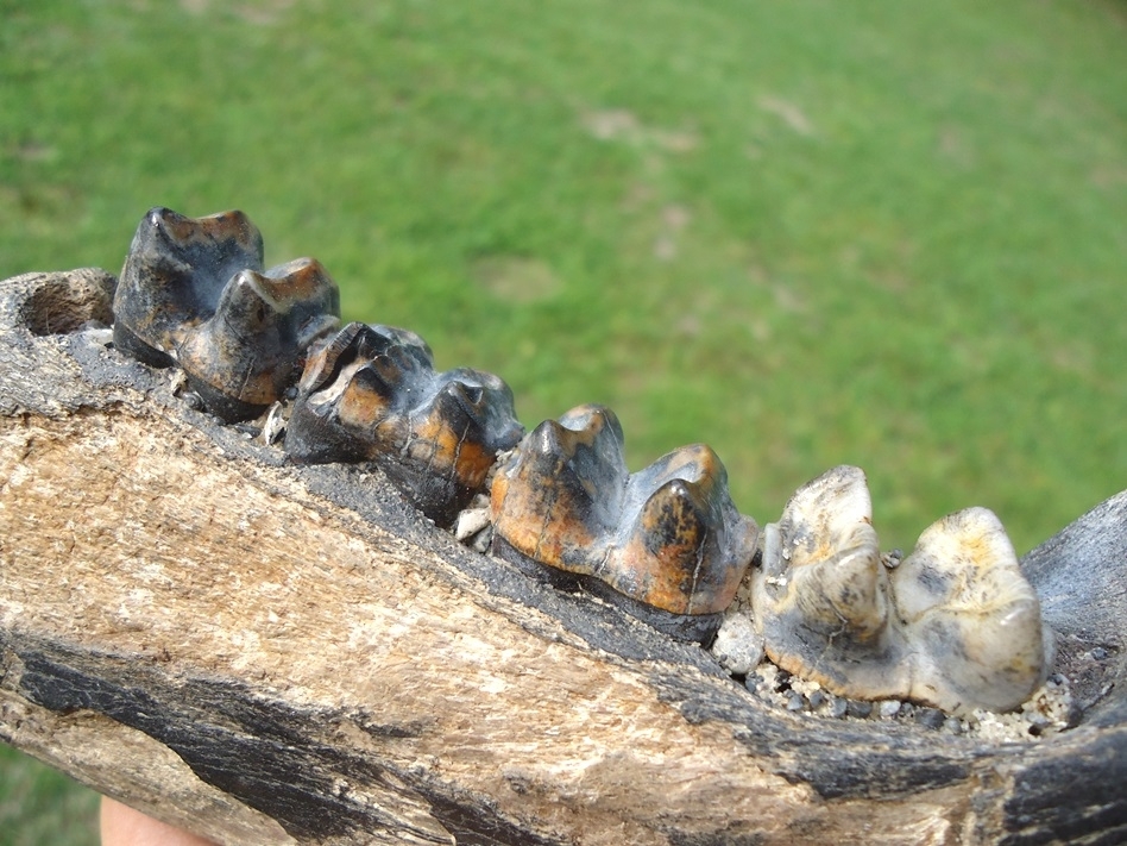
How far into the scene is the white tooth at (830, 590), counting from the camera?
Answer: 11 centimeters
